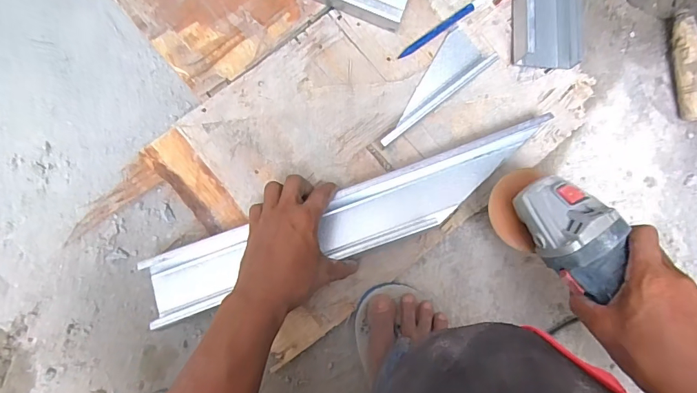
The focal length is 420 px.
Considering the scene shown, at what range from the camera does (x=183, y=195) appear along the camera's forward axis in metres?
0.497

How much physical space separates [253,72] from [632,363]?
476 millimetres

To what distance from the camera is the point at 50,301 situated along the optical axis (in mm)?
494

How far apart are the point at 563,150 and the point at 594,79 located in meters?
0.094

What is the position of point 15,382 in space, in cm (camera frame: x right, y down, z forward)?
(-38.6, 21.5, 48.6)

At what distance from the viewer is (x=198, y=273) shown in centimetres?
47.6

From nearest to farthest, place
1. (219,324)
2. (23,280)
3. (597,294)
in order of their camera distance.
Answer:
(219,324) → (597,294) → (23,280)

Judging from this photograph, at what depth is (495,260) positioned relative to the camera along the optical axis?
52.1 centimetres

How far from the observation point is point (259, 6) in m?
0.507

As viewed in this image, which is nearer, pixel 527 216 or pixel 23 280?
pixel 527 216

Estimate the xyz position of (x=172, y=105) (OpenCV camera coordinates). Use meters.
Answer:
(-0.217, -0.112, 0.517)

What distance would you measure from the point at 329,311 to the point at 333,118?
22.9 centimetres

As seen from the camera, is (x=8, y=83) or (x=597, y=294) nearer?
(x=597, y=294)

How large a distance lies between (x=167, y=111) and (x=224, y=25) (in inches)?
4.93

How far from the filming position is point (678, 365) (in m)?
0.326

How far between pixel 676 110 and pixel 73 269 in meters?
0.776

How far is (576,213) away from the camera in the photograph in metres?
0.389

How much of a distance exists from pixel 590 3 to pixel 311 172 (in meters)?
0.424

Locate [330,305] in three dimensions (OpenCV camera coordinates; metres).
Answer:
(-0.022, 0.129, 0.497)

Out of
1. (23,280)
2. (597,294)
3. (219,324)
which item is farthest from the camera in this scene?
(23,280)

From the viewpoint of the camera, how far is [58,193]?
0.503 metres

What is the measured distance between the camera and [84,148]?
50.6 cm
